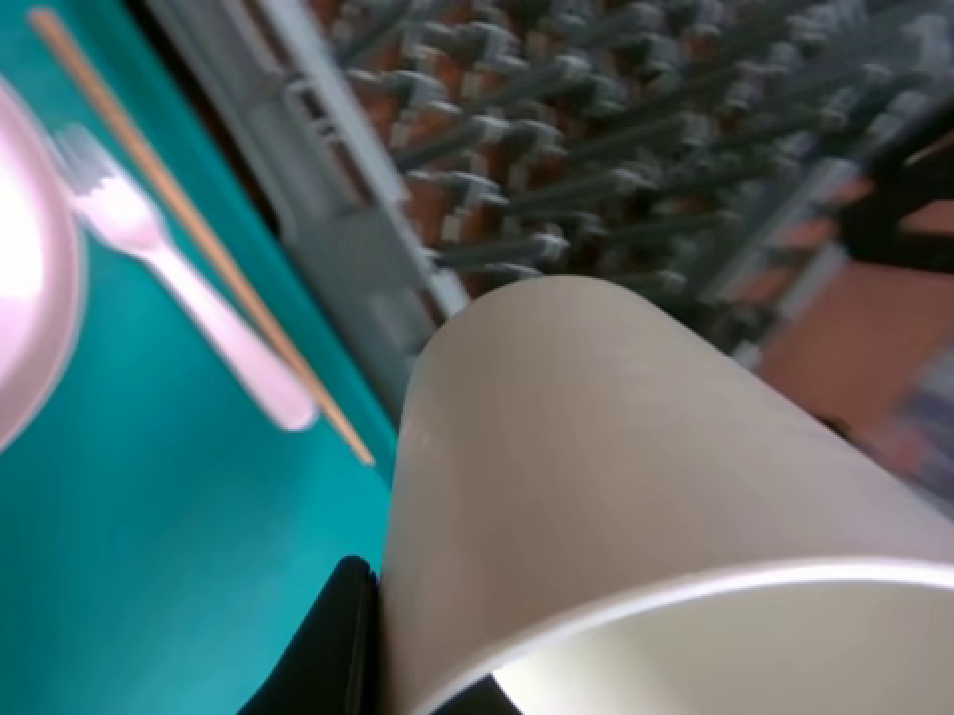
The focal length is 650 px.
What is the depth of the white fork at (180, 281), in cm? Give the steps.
True size ≈ 15.8 cm
Edge pixels: (56, 141), (308, 425)
Size in the image = sqrt((308 - 56)^2 + (425 - 141)^2) = 380 px
Depth = focal length * true size / size in the image = 650 * 15.8 / 380 = 27.0 cm
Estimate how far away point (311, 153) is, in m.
0.242
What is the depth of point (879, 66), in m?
0.416
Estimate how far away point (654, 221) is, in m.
0.384
